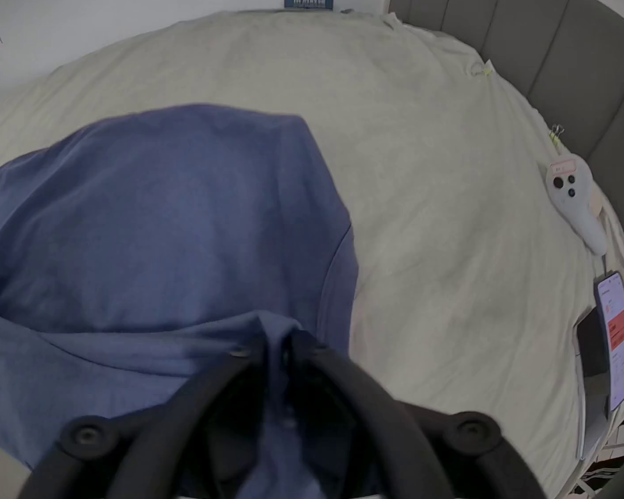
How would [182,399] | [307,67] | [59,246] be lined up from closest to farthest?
[182,399] → [59,246] → [307,67]

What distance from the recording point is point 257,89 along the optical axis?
23.3 cm

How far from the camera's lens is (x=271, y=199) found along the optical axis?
0.159m

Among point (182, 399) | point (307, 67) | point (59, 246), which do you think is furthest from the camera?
point (307, 67)

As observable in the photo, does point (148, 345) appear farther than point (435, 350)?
No

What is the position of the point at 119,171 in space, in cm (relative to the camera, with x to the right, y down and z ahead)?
(-14.7, -5.8, 14.8)

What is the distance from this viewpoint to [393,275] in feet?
0.505

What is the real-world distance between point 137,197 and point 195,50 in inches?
13.54

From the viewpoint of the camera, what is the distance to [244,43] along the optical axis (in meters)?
0.314

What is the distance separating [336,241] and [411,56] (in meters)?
0.400

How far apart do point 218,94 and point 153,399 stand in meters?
0.282

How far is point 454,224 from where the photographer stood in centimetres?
17.5

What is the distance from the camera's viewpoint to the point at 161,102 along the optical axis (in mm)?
216

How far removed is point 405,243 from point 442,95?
0.794 feet

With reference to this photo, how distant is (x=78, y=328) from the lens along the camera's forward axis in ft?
0.355

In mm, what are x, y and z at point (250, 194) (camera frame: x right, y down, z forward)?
(-40, -36, 159)

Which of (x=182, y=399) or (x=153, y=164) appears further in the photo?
(x=153, y=164)

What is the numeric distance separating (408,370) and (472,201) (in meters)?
0.146

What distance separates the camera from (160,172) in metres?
0.154

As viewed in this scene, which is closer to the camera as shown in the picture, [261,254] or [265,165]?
[261,254]

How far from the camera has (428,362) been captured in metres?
0.132

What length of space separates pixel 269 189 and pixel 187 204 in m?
0.056

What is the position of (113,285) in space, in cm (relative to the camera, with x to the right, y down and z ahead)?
(-12.2, 2.6, 12.3)
